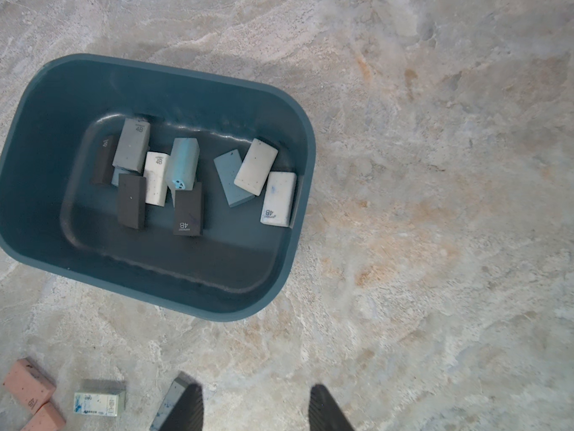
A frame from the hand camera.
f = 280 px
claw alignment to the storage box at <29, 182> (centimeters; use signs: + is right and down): [-20.2, -1.8]
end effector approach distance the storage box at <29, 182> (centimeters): 17.9
